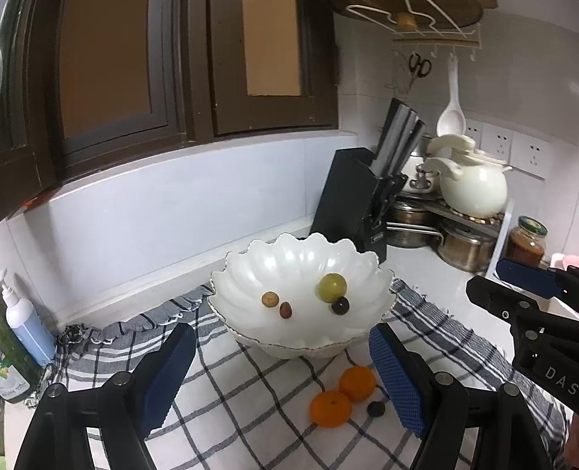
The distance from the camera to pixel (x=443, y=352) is 31.4cm.
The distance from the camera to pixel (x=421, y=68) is 47.5cm.
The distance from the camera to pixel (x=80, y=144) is 37.9cm.
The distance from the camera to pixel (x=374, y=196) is 43.7cm.
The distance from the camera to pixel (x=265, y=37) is 47.5cm.
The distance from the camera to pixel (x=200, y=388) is 28.5cm.
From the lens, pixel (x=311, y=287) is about 46.3cm away.
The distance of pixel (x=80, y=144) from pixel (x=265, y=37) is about 46.3cm.
